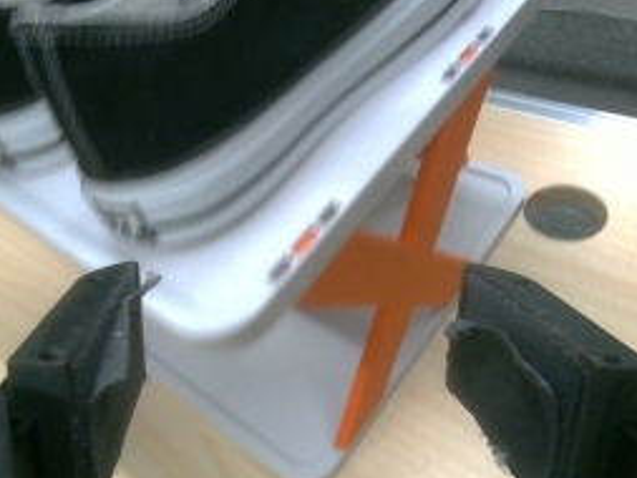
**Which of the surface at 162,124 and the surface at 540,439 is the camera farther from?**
The surface at 162,124.

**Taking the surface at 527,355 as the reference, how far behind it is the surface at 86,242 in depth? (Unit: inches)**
4.6 in.

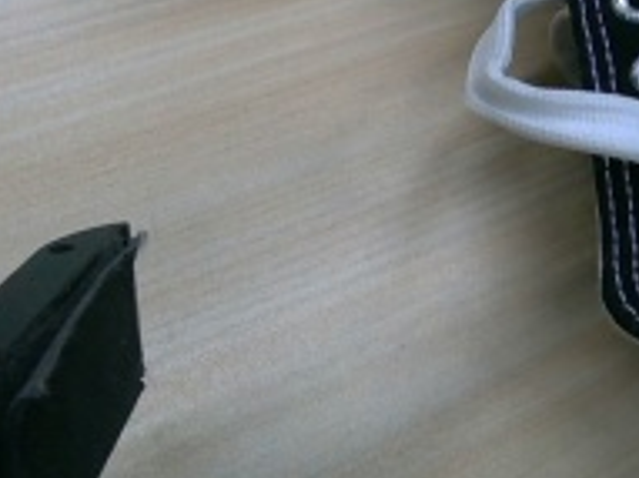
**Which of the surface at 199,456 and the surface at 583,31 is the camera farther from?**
The surface at 583,31.

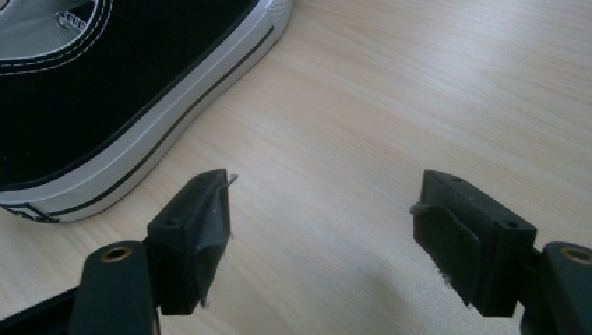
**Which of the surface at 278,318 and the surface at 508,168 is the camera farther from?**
The surface at 508,168.

